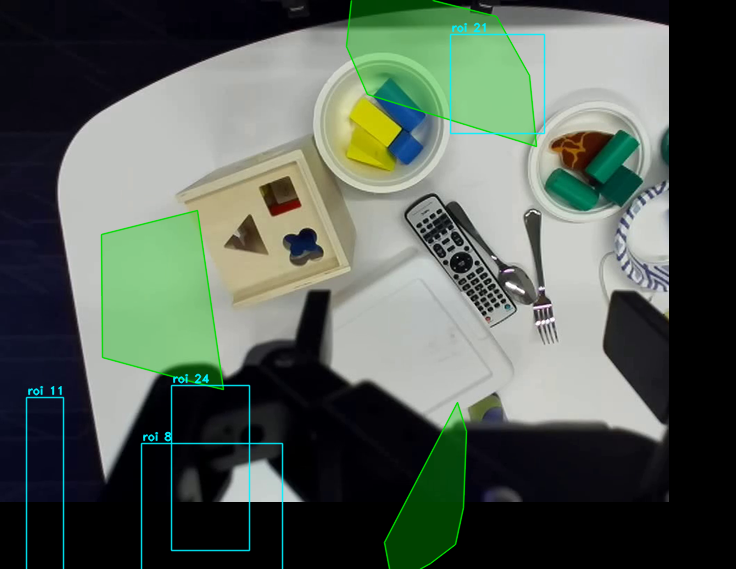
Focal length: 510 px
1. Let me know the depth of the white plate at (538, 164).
Roughly 0.624 m.
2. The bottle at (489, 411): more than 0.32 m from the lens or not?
Yes.
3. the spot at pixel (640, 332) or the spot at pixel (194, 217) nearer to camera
The spot at pixel (640, 332).
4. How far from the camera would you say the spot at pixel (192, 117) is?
Roughly 0.645 m.
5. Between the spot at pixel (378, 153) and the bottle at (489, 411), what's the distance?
Roughly 0.394 m.
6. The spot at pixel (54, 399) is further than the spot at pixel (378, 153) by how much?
Roughly 1.246 m.
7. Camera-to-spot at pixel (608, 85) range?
Roughly 0.598 m.
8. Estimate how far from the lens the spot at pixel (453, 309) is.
Roughly 0.583 m.
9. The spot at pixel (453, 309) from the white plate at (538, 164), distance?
Roughly 0.217 m.
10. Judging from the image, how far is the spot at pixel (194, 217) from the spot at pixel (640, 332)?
Roughly 0.474 m.
